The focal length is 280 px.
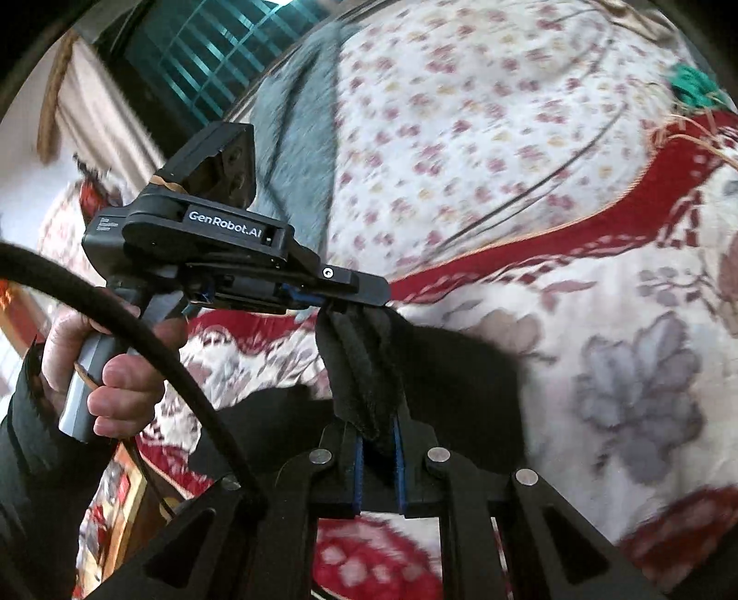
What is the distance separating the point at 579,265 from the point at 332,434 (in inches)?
13.74

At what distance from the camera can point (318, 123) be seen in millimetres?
486

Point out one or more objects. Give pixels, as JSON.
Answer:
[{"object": "flowered blanket", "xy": [623, 369]}, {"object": "black pants", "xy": [369, 369]}]

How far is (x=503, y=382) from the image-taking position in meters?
0.222

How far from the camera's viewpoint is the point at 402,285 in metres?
0.504

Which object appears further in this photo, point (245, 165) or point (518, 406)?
point (518, 406)

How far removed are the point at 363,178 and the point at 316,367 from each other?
0.380 metres

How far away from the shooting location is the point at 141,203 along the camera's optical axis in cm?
8.1

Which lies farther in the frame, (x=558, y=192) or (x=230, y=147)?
(x=558, y=192)

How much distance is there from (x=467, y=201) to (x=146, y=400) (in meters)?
0.497

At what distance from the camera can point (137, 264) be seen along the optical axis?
9.9 centimetres

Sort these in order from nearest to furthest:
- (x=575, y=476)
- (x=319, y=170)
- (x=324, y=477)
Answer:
(x=324, y=477) < (x=575, y=476) < (x=319, y=170)

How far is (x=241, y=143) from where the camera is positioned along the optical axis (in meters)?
0.133

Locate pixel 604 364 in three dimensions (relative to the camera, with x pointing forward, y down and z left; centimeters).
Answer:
(17.7, 3.1, -19.4)

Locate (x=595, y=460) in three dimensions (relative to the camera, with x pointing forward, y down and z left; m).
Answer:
(0.135, 0.092, -0.154)

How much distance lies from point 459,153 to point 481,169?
5.2cm

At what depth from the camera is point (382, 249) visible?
541 millimetres

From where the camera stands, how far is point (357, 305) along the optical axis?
0.164m
